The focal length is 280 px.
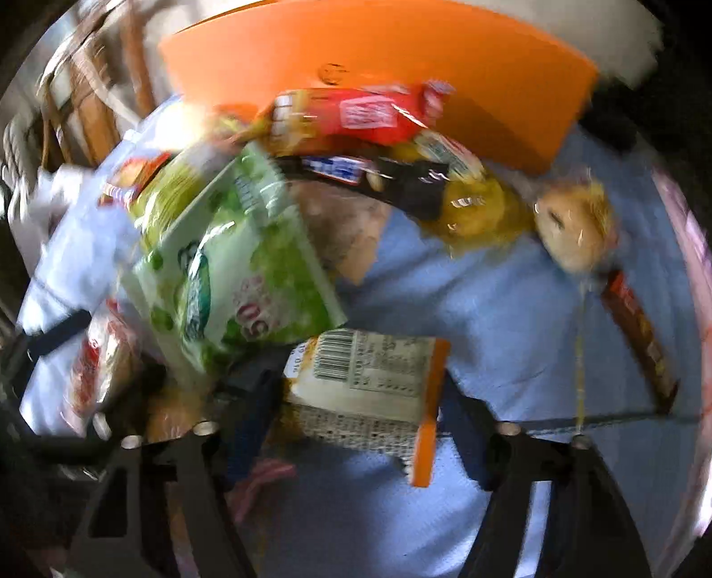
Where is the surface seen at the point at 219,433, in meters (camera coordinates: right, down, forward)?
(-0.041, 0.043, 0.067)

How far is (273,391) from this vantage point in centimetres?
9.6

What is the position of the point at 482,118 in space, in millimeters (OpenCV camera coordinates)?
(87, -119, 150)

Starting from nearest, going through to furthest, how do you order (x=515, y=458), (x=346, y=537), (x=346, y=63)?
1. (x=515, y=458)
2. (x=346, y=537)
3. (x=346, y=63)

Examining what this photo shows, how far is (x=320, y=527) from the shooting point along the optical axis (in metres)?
0.09

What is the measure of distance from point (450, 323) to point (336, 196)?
0.09 m

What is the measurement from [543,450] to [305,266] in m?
0.11

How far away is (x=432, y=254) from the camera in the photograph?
15.0 centimetres

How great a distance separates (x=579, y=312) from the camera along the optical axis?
132 mm

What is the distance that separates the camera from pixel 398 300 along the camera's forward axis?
138 mm

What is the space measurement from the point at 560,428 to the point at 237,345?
16.9cm

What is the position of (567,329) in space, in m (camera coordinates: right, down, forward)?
(0.126, 0.022, 0.128)

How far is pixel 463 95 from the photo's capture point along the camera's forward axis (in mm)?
140

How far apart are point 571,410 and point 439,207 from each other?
0.439 feet

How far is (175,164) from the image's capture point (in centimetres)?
13.3

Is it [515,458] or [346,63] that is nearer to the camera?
[515,458]

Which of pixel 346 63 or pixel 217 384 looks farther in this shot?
pixel 346 63

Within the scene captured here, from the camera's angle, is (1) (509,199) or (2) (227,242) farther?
(1) (509,199)

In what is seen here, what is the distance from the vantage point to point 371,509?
0.09m

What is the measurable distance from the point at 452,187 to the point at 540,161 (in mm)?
113

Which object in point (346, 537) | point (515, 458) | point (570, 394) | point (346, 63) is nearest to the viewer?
point (515, 458)

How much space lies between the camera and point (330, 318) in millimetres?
114
